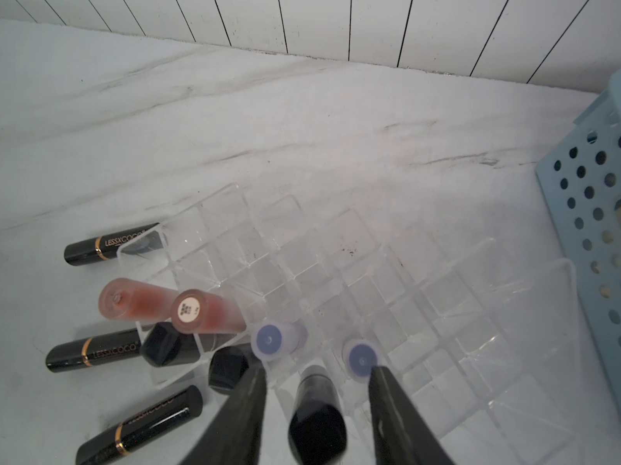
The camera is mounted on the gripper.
Query: Judging by the camera image, is 'the gripper is not to the left of the glossy black lipstick tube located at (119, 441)' false or true?
Result: true
Query: Would the glossy black lipstick tube sit on the left once the photo is rotated through 180 degrees?
Result: no
